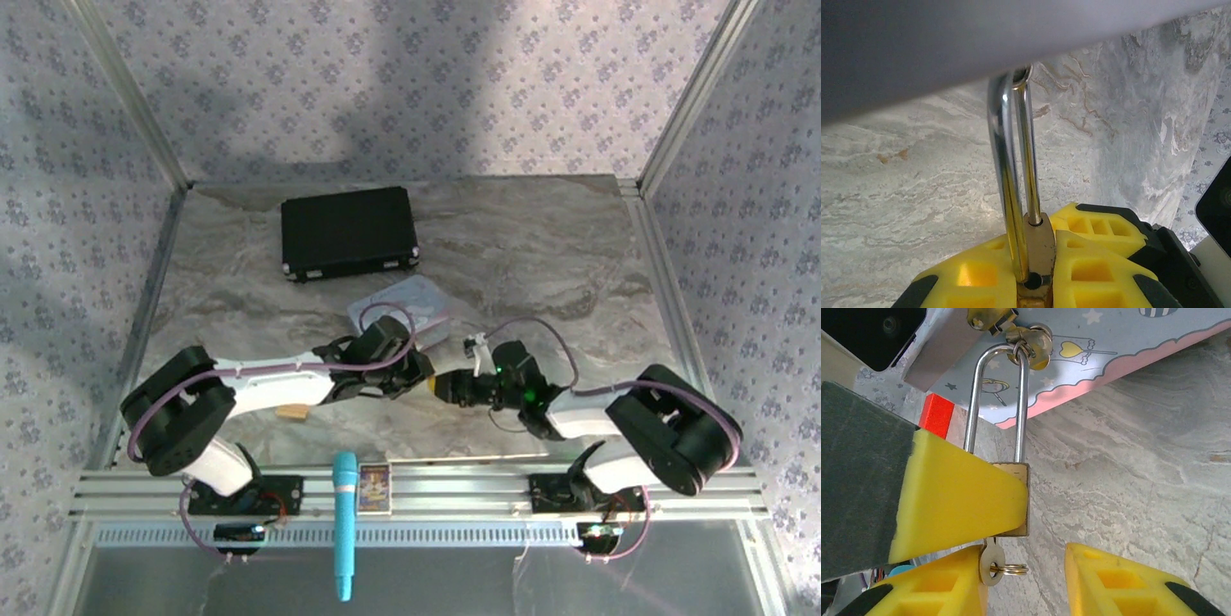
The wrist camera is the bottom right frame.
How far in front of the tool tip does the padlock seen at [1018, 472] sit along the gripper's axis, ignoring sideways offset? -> 0.9 cm
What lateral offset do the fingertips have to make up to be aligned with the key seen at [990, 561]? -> left by 1.3 cm
